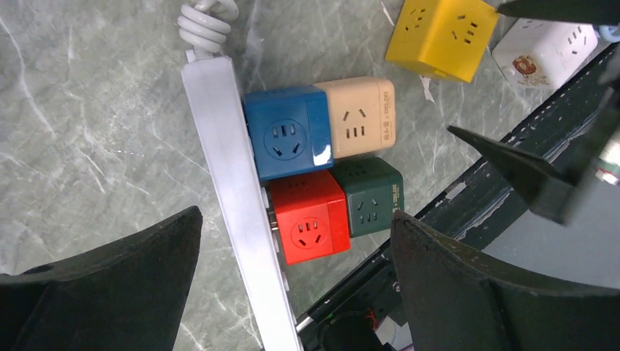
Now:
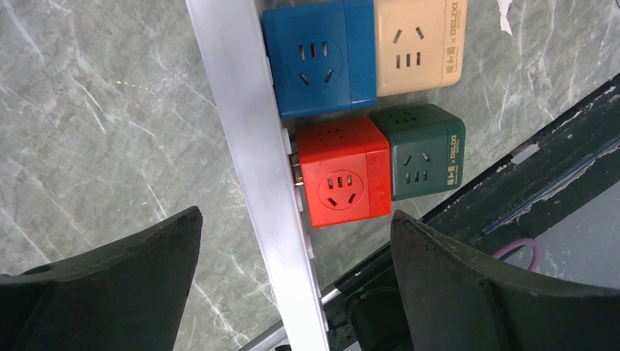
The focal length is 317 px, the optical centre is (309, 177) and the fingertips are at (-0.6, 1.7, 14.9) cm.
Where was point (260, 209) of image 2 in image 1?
[242, 245]
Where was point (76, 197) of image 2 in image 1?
[73, 251]
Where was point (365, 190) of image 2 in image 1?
[328, 231]
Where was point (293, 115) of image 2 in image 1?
[269, 177]
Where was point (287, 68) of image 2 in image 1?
[264, 143]
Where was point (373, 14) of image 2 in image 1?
[327, 102]
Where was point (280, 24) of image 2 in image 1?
[258, 112]
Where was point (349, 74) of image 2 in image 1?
[311, 145]
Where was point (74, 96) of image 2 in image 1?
[79, 164]
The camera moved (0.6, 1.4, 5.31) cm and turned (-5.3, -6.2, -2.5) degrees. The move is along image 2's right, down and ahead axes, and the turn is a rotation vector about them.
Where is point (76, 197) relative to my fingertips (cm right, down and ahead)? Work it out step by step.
Same point in image 1: (73, 251)
Lens distortion: small
Without the rotation = (73, 251) rotated by (5.3, 6.2, 2.5) degrees = (123, 208)
Shift in x = 123 - 76 = 47 px
Pixels from centre = 123 - 309 = -186 px
Depth = (focal length × move right - pixels from centre × move ahead) / shift = (317 × 0.6 - (-186) × 5.31) / 47 = (190.2 - (-987.66)) / 47 = 1177.86 / 47 = 25.1 cm
Right of the camera ≈ -18.7 cm
Down from the camera ≈ 1.6 cm
From the fingertips = (right, down, depth) - fingertips = (-18.7, 1.6, 25.1) - (-0.6, 1.7, 14.9) = (-18.1, -0.1, 10.2) cm
Between the fingers? no
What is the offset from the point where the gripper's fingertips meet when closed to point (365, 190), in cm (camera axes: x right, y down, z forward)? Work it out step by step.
Same point in image 1: (328, 231)
Lens distortion: small, but the point shifts too little to triangulate reliably
Estimated depth ≈ 21.5 cm
Right of the camera = (x - centre x) × depth / focal length = (365 - 309) × 21.5 / 317 = 3.8 cm
Down from the camera = (y - centre y) × depth / focal length = (190 - 177) × 21.5 / 317 = 0.9 cm
From the fingertips = (right, down, depth) - fingertips = (3.8, 0.9, 21.5) - (-0.6, 1.7, 14.9) = (4.4, -0.8, 6.6) cm
Between the fingers? no
